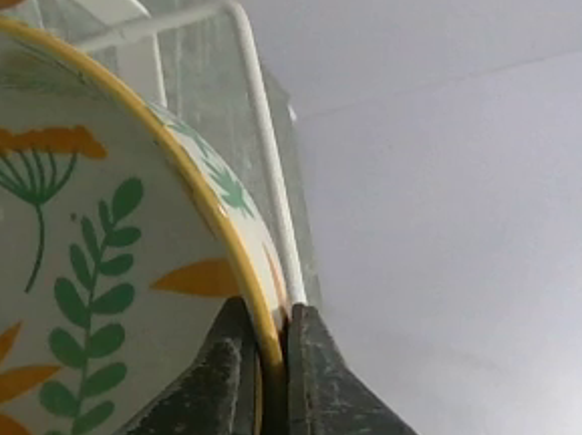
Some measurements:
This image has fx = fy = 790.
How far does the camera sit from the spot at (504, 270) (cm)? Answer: 89.2 centimeters
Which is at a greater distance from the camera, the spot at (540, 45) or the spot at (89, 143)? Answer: the spot at (540, 45)
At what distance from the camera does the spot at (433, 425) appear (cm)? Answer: 87.6 centimeters
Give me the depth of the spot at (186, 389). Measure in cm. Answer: 10.0 centimeters
